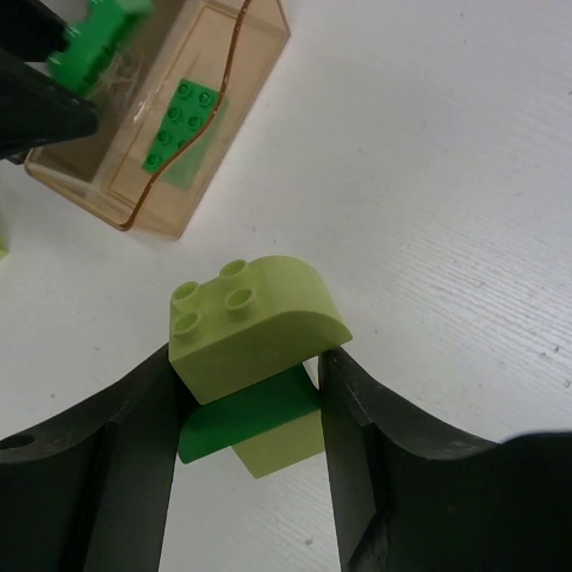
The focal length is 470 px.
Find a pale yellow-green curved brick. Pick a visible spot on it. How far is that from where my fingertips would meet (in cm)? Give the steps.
Where the fingertips would meet: at (252, 350), depth ≈ 14.9 cm
Pale yellow-green curved brick: at (241, 327), depth ≈ 12.3 cm
Ahead = object depth - fingertip depth = 12.3 - 14.9 = -2.6 cm
Right of the fingertips ≈ -0.2 cm
Down from the fingertips ≈ -0.9 cm
Distance = √(ahead² + right² + down²) = √((-2.6)² + (-0.2)² + (-0.9)²) = 2.8 cm
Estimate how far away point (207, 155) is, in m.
0.28
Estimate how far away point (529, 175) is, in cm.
25.6
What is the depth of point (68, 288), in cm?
32.8
